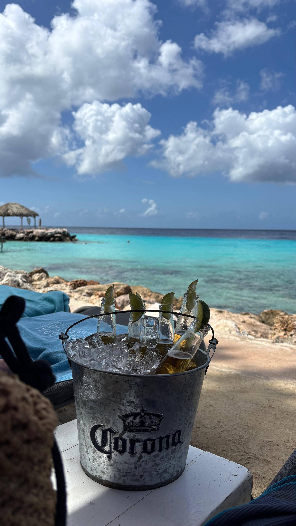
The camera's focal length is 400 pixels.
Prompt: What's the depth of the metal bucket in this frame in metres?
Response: I'd say 0.489 metres.

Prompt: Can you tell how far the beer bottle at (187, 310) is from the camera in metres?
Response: The beer bottle at (187, 310) sits about 0.631 metres away.

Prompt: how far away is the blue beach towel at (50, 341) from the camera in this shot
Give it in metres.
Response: 1.143 metres, roughly.

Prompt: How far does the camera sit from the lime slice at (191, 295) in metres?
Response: 0.603 metres.

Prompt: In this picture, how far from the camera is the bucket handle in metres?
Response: Somewhere near 0.570 metres.

